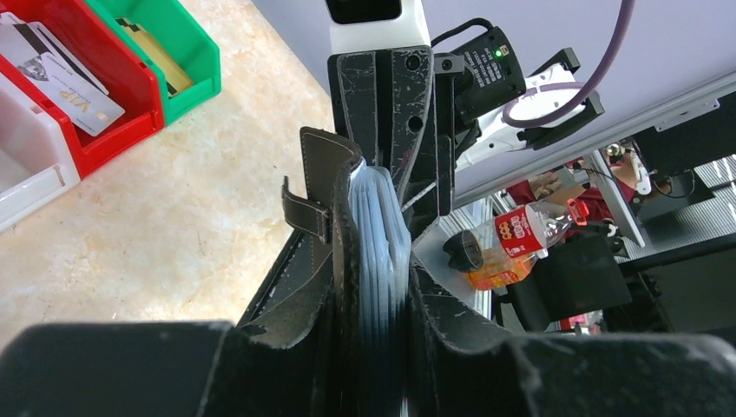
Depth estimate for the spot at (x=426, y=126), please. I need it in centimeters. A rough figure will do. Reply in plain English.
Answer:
The estimated depth of the spot at (x=426, y=126) from the camera is 21 centimeters.
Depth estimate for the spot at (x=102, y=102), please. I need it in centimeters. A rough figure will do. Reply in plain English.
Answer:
The estimated depth of the spot at (x=102, y=102) from the camera is 41 centimeters.
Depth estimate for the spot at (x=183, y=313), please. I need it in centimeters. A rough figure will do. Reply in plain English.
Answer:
The estimated depth of the spot at (x=183, y=313) from the camera is 42 centimeters.
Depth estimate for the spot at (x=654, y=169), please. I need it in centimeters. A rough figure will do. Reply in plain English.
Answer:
The estimated depth of the spot at (x=654, y=169) from the camera is 89 centimeters.
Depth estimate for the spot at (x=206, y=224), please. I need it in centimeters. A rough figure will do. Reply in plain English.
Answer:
The estimated depth of the spot at (x=206, y=224) from the camera is 48 centimeters.
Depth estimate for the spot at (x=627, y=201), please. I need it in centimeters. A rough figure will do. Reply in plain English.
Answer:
The estimated depth of the spot at (x=627, y=201) from the camera is 101 centimeters.
